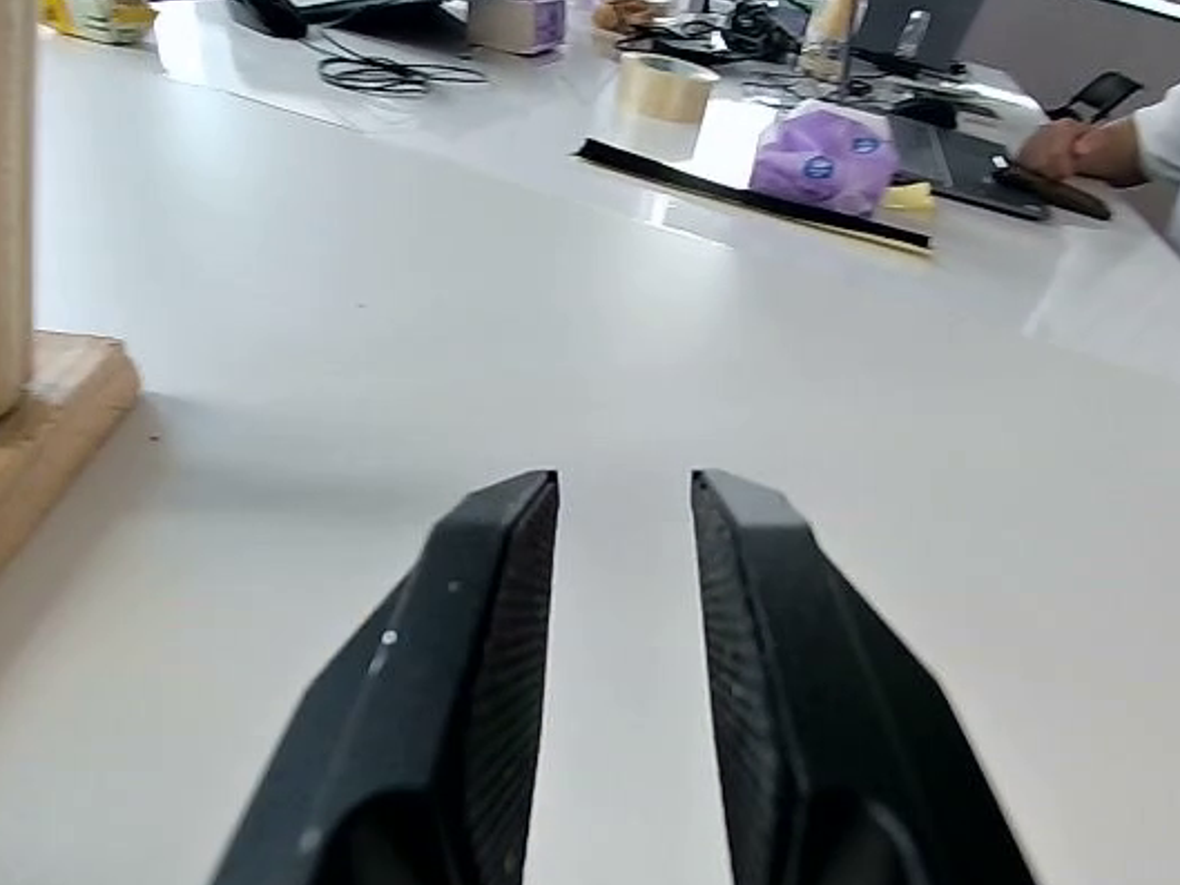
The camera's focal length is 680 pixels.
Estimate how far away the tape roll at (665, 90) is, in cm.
75.4
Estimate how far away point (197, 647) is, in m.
0.193
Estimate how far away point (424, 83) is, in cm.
67.5
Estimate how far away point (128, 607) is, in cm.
19.7
